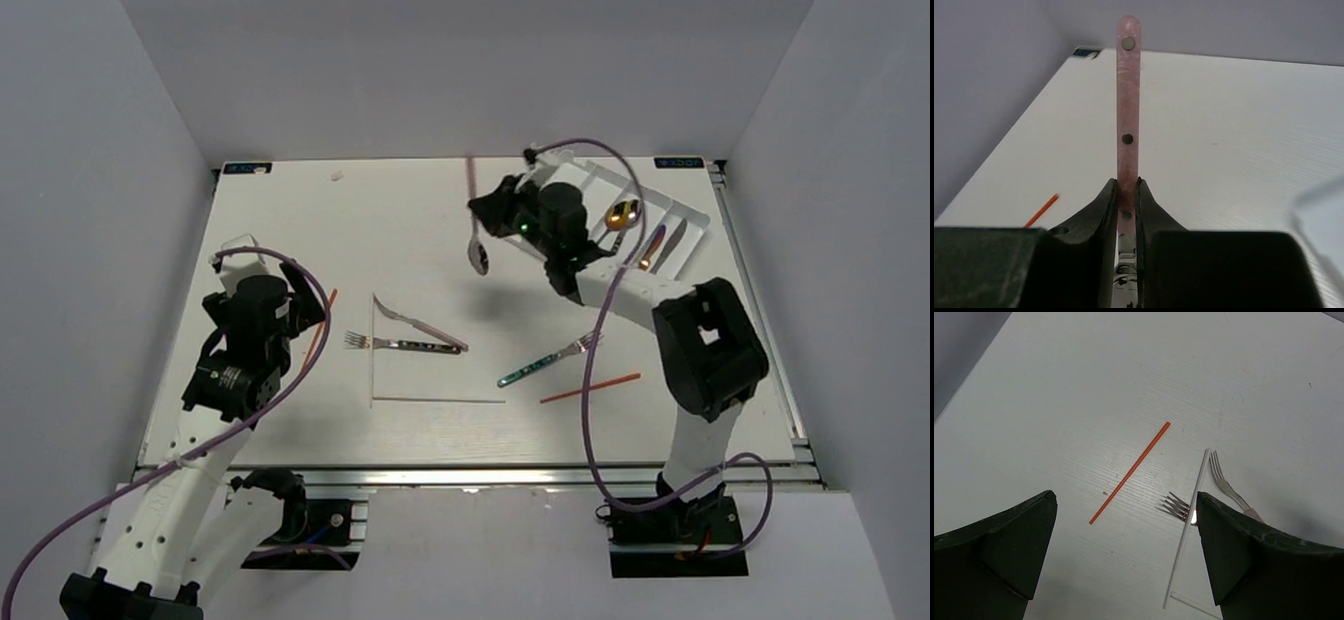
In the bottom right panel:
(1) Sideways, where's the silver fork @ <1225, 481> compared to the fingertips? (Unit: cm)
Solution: 14.3 cm right
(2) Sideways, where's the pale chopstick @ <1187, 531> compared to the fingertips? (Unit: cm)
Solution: 8.0 cm right
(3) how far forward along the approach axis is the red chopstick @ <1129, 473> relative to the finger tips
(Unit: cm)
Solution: approx. 14.2 cm
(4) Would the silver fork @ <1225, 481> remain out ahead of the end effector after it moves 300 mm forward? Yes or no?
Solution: no
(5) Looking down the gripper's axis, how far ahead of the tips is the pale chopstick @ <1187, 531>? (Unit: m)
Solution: approx. 0.076 m
